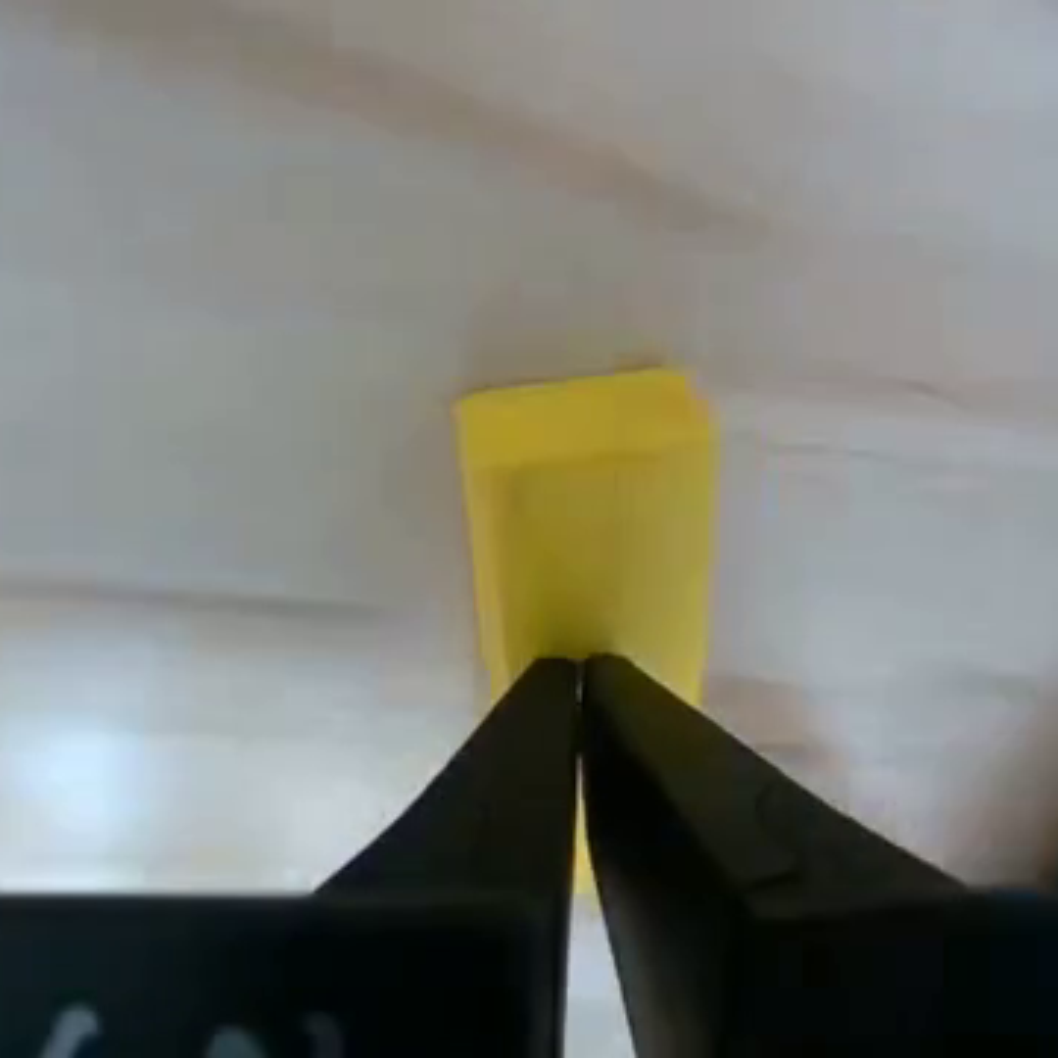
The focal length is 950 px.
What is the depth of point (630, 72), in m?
0.087
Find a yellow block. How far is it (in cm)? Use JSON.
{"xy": [586, 451], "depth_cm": 9.8}
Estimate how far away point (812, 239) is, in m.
0.099
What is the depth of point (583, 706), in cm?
9.3
